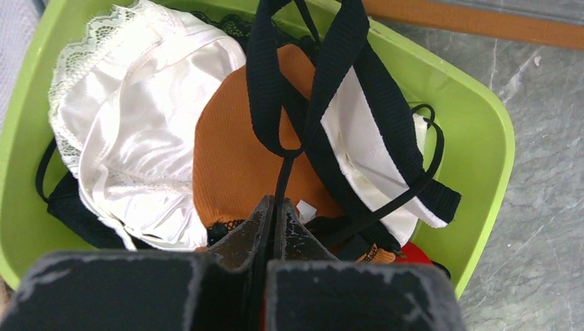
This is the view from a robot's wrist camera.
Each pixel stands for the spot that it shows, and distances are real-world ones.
point-to-point distance the point at (152, 184)–the point at (551, 304):
0.464 metres
lens-to-point at (343, 204) distance:
0.216 metres
the point at (152, 184) depth:
0.199 metres
estimated depth of the point at (520, 116):
0.318 metres
greater camera distance (the point at (290, 120), the point at (551, 304)):
the point at (551, 304)
